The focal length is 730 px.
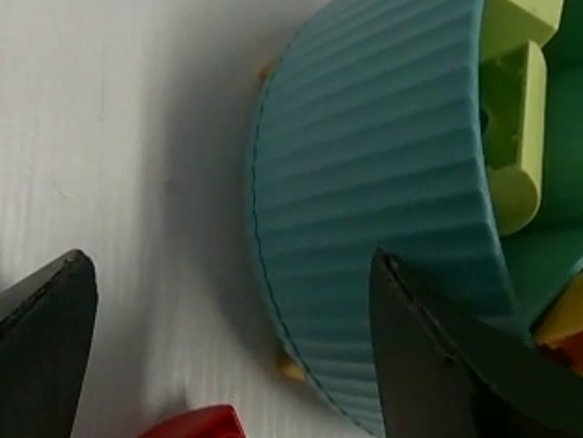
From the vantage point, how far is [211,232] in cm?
20.6

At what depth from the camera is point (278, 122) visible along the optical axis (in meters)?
0.183

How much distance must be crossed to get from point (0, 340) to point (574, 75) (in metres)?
0.136

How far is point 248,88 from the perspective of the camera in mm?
222

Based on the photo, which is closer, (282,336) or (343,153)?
(343,153)

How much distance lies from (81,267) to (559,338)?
0.288 feet

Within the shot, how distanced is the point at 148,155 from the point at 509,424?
0.143 m

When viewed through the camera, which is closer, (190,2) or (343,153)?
(343,153)

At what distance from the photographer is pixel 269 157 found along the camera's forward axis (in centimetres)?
18.3

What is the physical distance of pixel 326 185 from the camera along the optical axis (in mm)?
163

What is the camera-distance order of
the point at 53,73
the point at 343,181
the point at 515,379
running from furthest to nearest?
the point at 53,73, the point at 343,181, the point at 515,379

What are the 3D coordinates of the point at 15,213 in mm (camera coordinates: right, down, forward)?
(-66, -1, 171)

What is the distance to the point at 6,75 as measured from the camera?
17.4 cm

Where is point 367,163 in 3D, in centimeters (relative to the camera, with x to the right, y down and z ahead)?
(1.6, -1.2, 15.2)

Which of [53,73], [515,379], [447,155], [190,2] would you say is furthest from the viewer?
[190,2]

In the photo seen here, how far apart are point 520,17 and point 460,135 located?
0.035m

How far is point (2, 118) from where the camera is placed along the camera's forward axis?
172 millimetres

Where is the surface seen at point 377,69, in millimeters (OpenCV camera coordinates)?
(18, -32, 156)

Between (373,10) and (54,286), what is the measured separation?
3.74 inches

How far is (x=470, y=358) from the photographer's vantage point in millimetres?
93

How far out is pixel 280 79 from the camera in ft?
0.628
